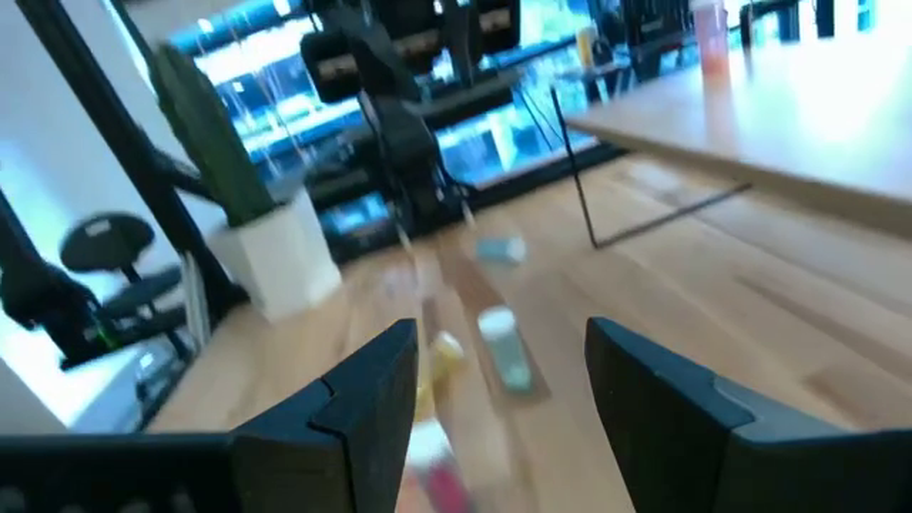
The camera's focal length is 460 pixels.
<question>How far forward along the approach axis does the pink bottle sit relative to the gripper's fingertips? In inches, please.</question>
<answer>13.4 in</answer>
<question>What side-to-side motion aligns the claw with the pink bottle? In inches, please.</question>
<answer>Right by 7.9 in</answer>
<question>Using the camera on the wrist, should the hand be nudged up or down to point right at the pink bottle?</question>
<answer>Up</answer>
